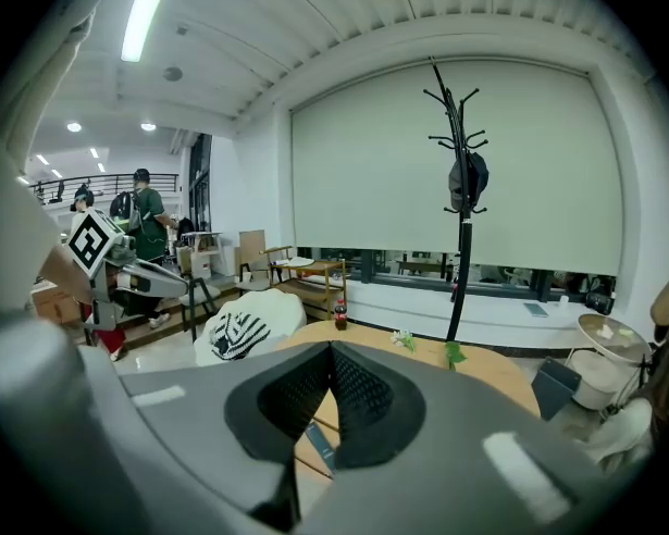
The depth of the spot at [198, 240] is 2.05 m.
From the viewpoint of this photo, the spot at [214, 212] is 2.79 m away.
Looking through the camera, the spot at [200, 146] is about 3.63 m away.
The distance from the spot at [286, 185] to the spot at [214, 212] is 2.11 m.
